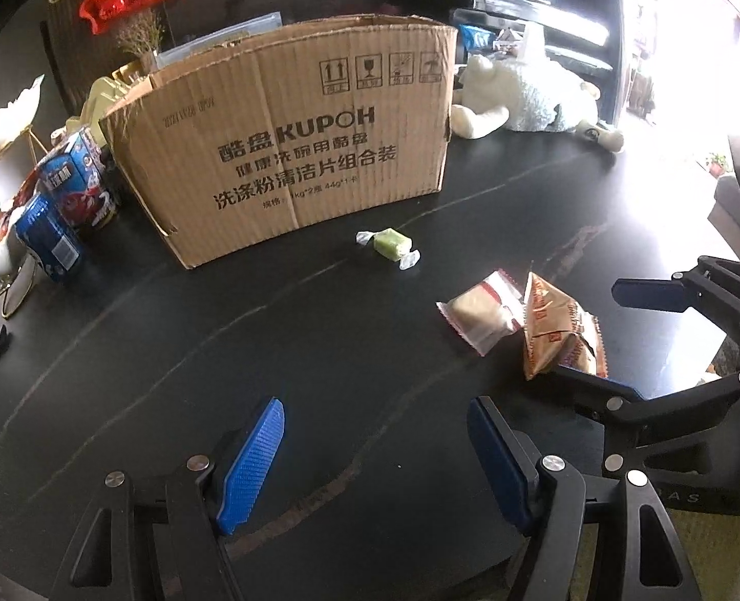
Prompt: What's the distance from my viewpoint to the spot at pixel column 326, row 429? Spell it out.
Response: Sixteen centimetres

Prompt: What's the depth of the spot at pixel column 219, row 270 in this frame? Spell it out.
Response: Twenty-three centimetres

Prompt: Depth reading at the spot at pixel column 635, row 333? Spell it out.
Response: Seventeen centimetres

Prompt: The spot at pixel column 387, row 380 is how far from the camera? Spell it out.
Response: Seventeen centimetres

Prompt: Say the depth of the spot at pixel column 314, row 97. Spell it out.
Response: Sixteen centimetres

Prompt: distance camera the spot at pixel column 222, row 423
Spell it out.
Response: Sixteen centimetres

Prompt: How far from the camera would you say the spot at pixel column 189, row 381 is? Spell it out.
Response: Eighteen centimetres

